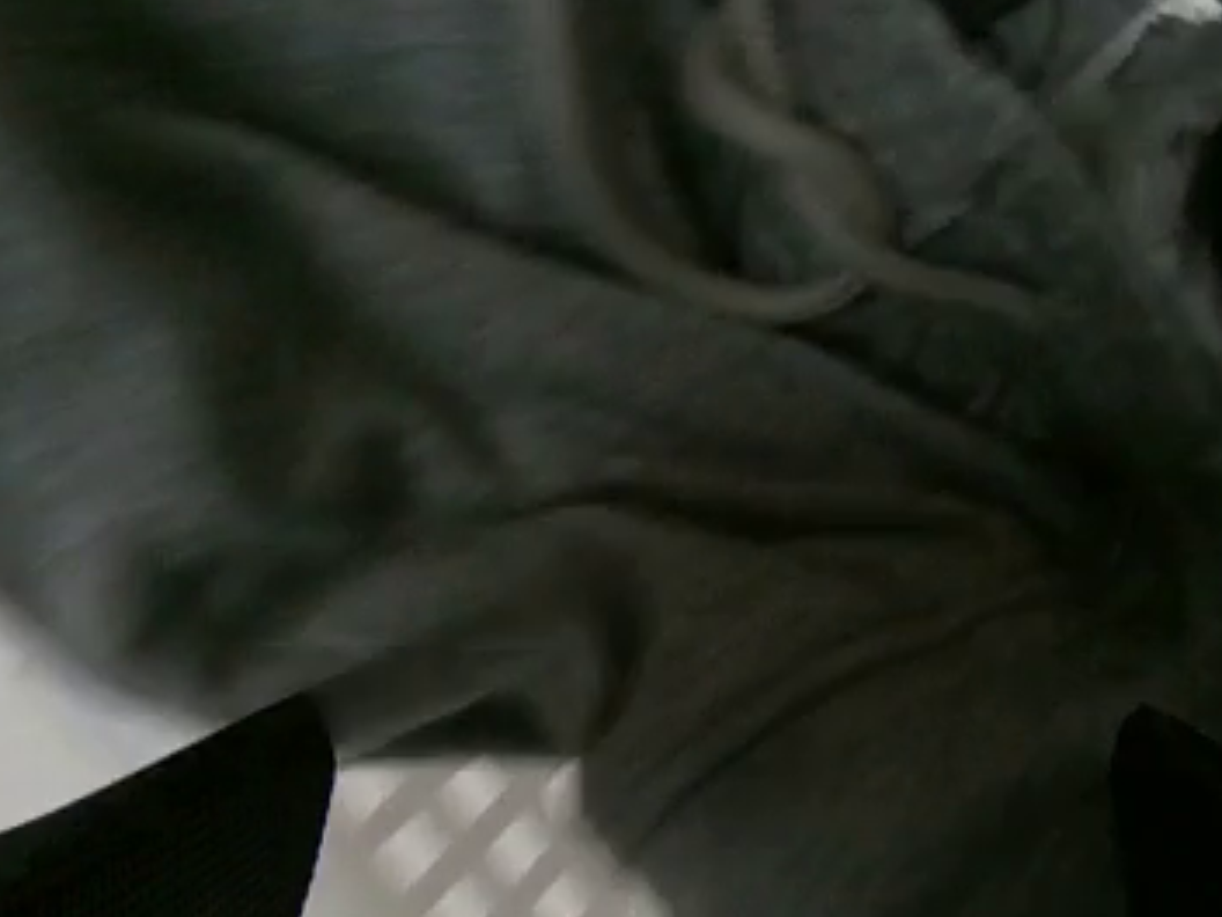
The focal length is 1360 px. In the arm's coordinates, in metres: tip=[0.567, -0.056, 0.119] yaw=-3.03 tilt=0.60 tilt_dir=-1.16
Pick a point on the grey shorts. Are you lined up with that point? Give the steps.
Grey shorts: at (706, 376)
Spot straight below the gripper: (756, 656)
Offset right in the picture ≈ -0.008 m
Offset up in the picture ≈ 0.033 m
Picture right, in the arm's axes = (cos(yaw), sin(yaw)) = (cos(-3.03), sin(-3.03)) = (-0.994, -0.111)
Picture up, in the arm's axes = (-sin(yaw), cos(yaw)) = (0.111, -0.994)
Move = offset right × picture right + offset up × picture up = -0.008 × (-0.994, -0.111) + 0.033 × (0.111, -0.994) = (0.012, -0.032) m
New position = tip + move = (0.567, -0.056) + (0.012, -0.032) = (0.579, -0.088) m
Distance to move = √(0.012² + (-0.032)²) = 0.034 m
Lined up (within 0.02 m)? 0.034 ≥ 0.02, so no
